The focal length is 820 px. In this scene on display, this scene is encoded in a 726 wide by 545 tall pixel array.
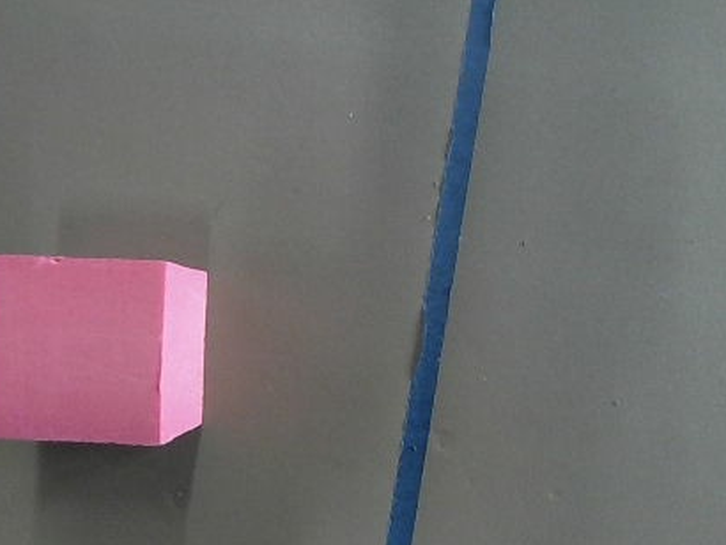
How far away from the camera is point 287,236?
329 mm

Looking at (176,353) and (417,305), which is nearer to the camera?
(176,353)

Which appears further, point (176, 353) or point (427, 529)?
point (427, 529)

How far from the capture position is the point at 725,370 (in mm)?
322

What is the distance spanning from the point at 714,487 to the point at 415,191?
6.51 inches

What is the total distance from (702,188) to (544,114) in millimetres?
68

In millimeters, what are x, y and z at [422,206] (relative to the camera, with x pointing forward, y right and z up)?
(328, 24, 26)

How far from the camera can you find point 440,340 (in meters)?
0.325

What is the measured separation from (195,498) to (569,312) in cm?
16.7

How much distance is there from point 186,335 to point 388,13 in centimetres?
15.0

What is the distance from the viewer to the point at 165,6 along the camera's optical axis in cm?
33.5

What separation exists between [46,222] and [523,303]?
195 millimetres

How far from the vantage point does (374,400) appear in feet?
1.065

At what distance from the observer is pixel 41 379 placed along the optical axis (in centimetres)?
26.8

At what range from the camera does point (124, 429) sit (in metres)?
0.266

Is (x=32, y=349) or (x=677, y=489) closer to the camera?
(x=32, y=349)

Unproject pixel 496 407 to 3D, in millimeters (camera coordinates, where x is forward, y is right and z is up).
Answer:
(323, 53, -54)

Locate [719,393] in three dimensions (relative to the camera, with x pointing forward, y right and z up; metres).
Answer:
(0.321, 0.140, -0.048)

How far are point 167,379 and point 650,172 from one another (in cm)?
20.1

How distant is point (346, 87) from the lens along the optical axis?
1.088 ft

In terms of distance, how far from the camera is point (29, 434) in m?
0.267
